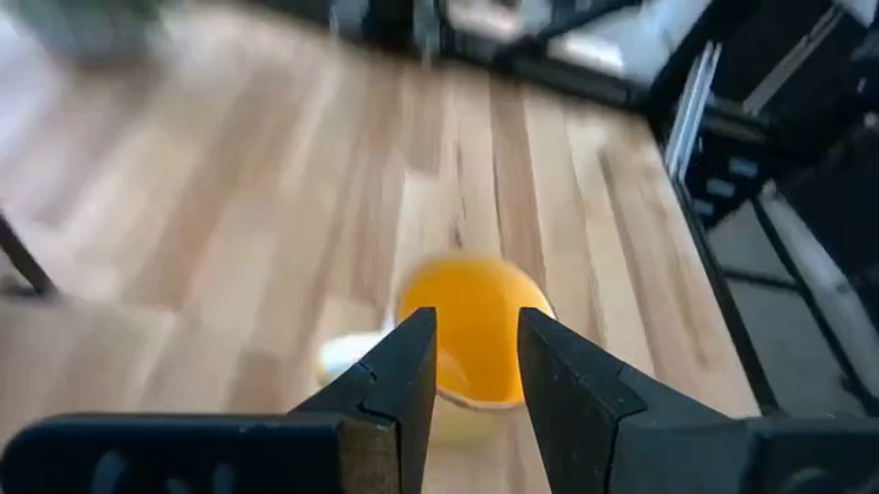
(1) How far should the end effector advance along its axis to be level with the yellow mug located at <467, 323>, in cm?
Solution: approx. 13.1 cm
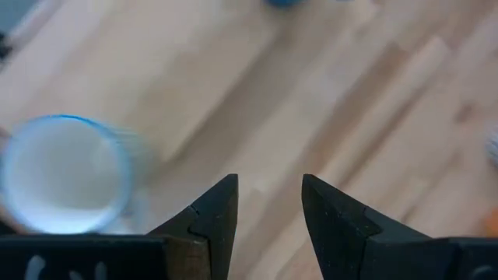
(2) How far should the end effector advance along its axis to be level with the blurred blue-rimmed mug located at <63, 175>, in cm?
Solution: approx. 5.4 cm
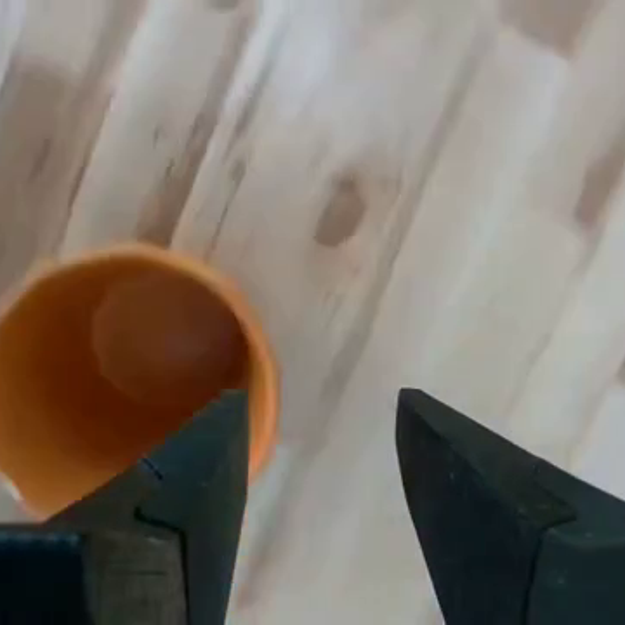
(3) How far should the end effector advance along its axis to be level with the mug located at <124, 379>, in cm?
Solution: approx. 13.4 cm
